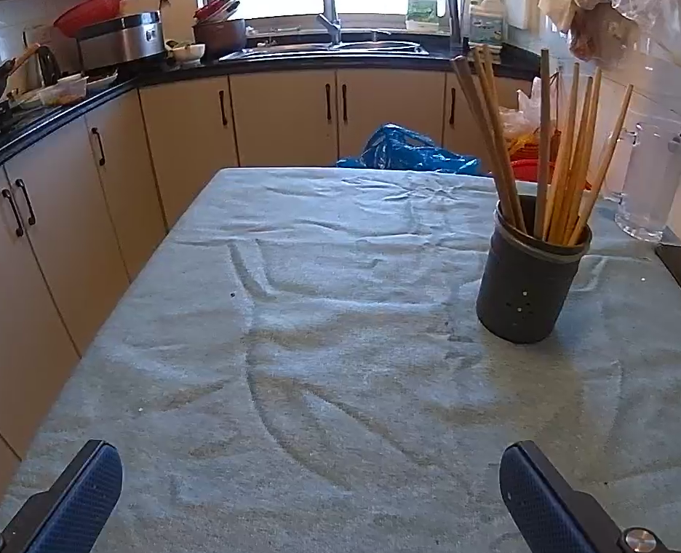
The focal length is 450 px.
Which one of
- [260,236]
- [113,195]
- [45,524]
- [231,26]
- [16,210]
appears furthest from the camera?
[231,26]

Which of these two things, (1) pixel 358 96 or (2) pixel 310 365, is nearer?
(2) pixel 310 365

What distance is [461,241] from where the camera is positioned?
490mm

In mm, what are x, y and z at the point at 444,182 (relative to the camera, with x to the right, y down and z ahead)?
(149, -137, 625)

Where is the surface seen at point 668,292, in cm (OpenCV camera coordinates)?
(38.6, 1.0, 42.1)

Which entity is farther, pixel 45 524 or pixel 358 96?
pixel 358 96

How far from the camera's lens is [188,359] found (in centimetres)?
33.4

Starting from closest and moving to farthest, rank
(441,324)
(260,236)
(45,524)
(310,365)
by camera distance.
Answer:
(45,524), (310,365), (441,324), (260,236)

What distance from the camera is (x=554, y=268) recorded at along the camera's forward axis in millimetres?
308

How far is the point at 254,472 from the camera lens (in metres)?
0.26

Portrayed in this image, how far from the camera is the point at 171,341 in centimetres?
35.1

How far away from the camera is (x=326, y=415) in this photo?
0.965 ft

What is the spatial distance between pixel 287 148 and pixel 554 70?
963 millimetres

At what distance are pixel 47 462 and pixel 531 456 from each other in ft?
0.99

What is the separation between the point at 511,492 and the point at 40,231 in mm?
1215

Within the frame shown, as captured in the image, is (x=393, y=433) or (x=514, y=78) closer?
(x=393, y=433)

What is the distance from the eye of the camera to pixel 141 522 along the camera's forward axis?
0.710 feet

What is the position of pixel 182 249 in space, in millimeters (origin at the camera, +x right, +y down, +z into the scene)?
(-173, -31, 473)

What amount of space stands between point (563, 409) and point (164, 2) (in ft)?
7.14

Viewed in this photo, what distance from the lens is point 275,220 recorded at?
527 mm

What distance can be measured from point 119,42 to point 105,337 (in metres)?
1.43

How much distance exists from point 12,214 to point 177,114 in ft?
2.59

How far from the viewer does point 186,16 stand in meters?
1.73
